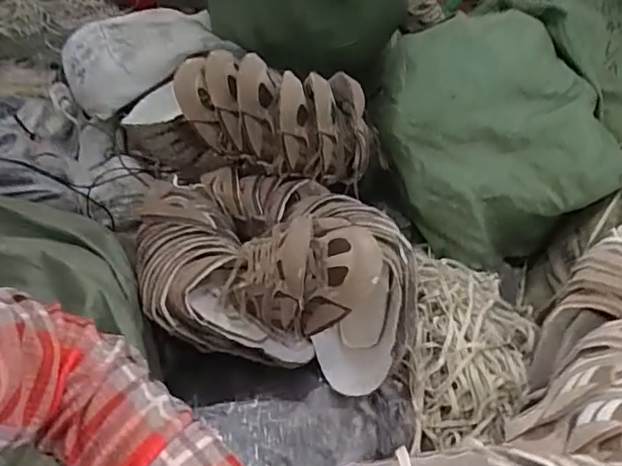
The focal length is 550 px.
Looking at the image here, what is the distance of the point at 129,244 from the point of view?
3.399 feet

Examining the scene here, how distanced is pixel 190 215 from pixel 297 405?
1.115ft

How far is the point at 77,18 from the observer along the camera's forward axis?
1.882 m

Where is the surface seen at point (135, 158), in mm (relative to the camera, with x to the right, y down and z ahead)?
(-389, -167, 1243)

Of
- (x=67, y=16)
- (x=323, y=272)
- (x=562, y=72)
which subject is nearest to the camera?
(x=323, y=272)

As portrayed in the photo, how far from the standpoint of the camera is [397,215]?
41.28 inches

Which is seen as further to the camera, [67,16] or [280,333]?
[67,16]

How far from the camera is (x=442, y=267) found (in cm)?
98.9

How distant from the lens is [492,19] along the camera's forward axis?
1123 mm

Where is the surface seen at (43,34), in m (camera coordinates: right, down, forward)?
(-0.899, -0.667, 1.891)

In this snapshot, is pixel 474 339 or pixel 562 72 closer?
pixel 474 339

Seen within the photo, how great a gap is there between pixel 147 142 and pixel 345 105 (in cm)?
36.5

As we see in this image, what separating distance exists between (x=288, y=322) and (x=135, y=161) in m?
0.652

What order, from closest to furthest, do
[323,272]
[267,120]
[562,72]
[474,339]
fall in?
[323,272]
[474,339]
[267,120]
[562,72]

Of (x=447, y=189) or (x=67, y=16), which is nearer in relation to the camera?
(x=447, y=189)

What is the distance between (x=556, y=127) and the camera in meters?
1.068

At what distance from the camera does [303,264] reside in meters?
0.681

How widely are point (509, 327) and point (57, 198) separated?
2.936 ft

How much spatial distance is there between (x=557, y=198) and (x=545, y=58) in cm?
29.1

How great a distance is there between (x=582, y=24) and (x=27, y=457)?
1.352 m

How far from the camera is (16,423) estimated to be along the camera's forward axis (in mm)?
282

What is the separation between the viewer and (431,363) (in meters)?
0.829

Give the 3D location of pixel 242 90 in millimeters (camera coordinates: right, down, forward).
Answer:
(-115, -242, 943)
